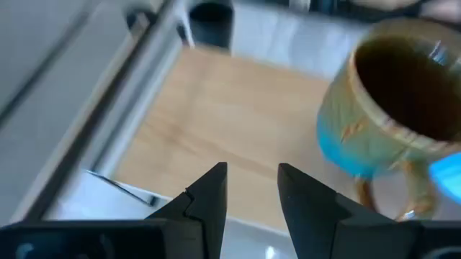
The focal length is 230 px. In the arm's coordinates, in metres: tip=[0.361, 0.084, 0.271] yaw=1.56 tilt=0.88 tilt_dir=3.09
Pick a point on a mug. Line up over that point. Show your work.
Mug: pixel (386, 141)
Going straight down, the gripper lands at: (238, 218)
Offset right in the image: about 0.070 m
Offset up in the image: about 0.017 m
Image right, in the arm's axes = (cos(yaw), sin(yaw)) = (cos(1.56), sin(1.56)) = (0.011, 1.000)
Image up, in the arm's axes = (-sin(yaw), cos(yaw)) = (-1.000, 0.011)
Move = offset right * image right + offset up * image up = 0.070 * (0.011, 1.000) + 0.017 * (-1.000, 0.011) = (-0.016, 0.070) m
Target = tip + move = (0.361, 0.084) + (-0.016, 0.070) = (0.345, 0.154) m
Length of the move = sqrt((-0.016)^2 + 0.070^2) = 0.072 m
Already lined up (within 0.02 m)? 0.072 >= 0.02, so no
